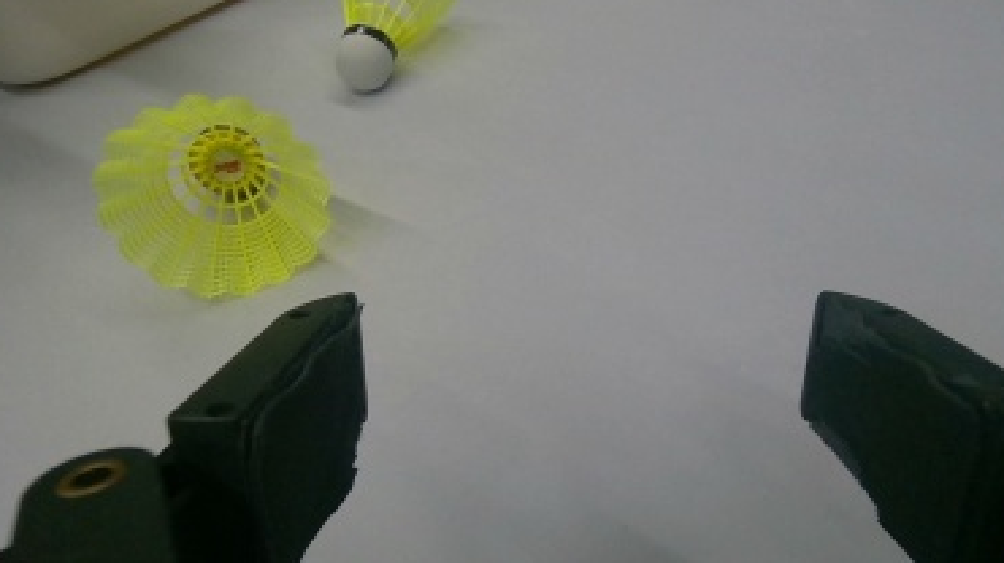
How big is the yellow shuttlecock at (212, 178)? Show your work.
True size: about 6.2 cm
Endpoints: (212, 101), (212, 296)
Size in the image = 296 - 101 = 195 px
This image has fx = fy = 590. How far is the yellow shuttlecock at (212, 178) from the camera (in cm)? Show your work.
Depth = focal length * true size / size in the image = 590 * 6.2 / 195 = 18.8 cm
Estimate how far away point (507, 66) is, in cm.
29.4
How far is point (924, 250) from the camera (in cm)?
18.2
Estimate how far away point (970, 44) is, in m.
0.267
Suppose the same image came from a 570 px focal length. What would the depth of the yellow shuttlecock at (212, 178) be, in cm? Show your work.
Depth = focal length * true size / size in the image = 570 * 6.2 / 195 = 18.1 cm
